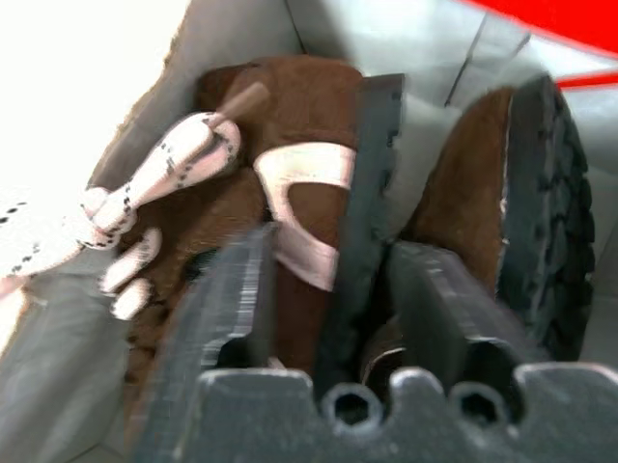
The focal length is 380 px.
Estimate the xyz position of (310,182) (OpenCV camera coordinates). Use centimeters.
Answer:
(0.2, -1.3, 10.8)

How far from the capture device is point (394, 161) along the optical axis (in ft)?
0.32

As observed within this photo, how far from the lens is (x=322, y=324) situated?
0.332ft

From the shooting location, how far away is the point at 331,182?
10.8cm

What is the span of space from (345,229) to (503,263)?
0.127 ft

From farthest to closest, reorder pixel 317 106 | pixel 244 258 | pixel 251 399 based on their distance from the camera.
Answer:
1. pixel 317 106
2. pixel 244 258
3. pixel 251 399

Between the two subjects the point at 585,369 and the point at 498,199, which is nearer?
the point at 585,369

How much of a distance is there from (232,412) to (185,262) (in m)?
0.07

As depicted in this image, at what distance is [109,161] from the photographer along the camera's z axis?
0.12 meters

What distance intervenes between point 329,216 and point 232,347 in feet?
0.19

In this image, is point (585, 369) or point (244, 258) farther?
point (244, 258)

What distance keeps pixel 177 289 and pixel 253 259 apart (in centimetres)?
4.4

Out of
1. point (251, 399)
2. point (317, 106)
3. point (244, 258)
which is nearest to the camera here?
point (251, 399)

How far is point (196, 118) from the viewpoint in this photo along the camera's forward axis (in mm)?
104

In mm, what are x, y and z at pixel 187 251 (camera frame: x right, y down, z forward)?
(-34, 6, 111)

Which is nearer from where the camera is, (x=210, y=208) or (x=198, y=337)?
(x=198, y=337)

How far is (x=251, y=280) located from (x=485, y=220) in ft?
0.20

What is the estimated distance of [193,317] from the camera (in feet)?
0.20

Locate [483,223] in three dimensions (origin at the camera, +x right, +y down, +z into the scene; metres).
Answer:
(0.046, -0.002, 0.096)

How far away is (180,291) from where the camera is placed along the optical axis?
111mm

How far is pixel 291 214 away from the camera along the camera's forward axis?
0.355ft

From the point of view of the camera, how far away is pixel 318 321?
10.5cm
